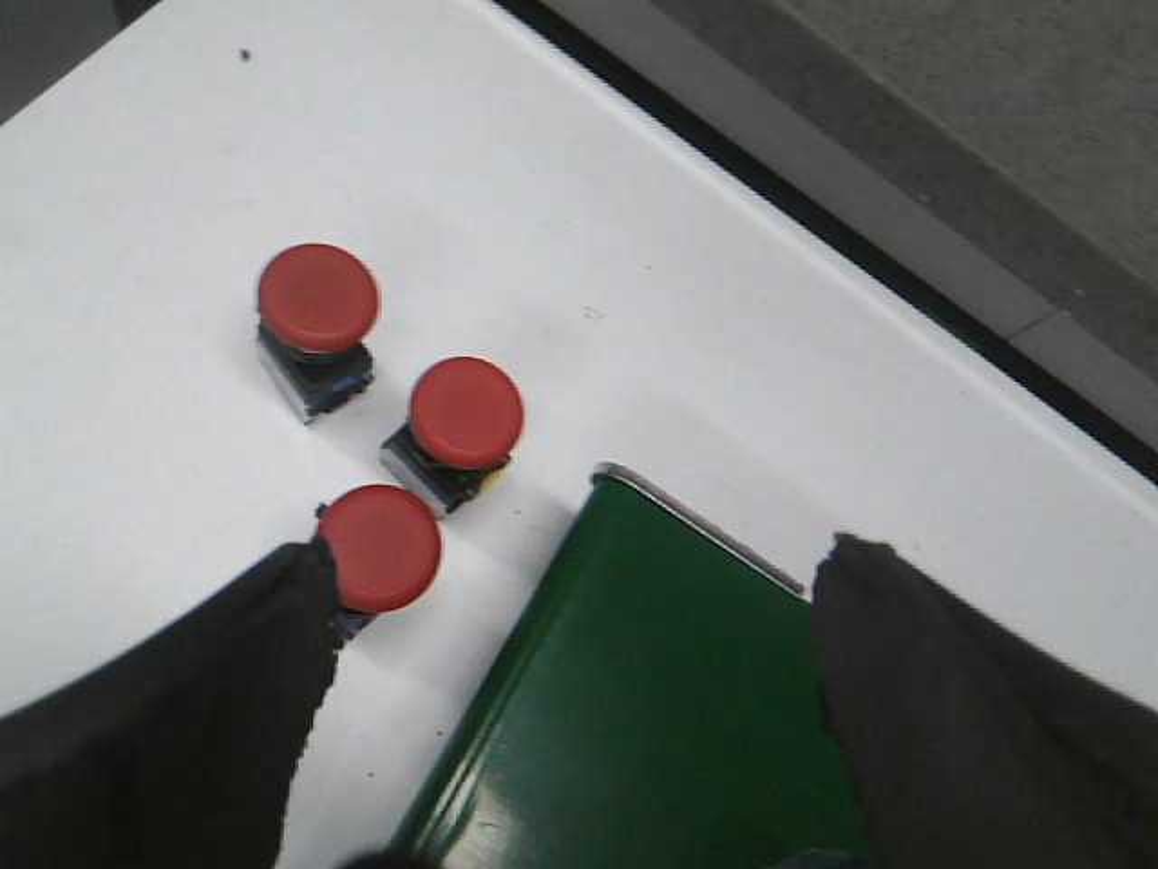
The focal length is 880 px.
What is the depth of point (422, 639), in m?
0.331
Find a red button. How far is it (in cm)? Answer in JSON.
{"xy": [380, 529], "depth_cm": 26.7}
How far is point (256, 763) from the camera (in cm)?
9.4
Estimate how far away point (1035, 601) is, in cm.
41.9
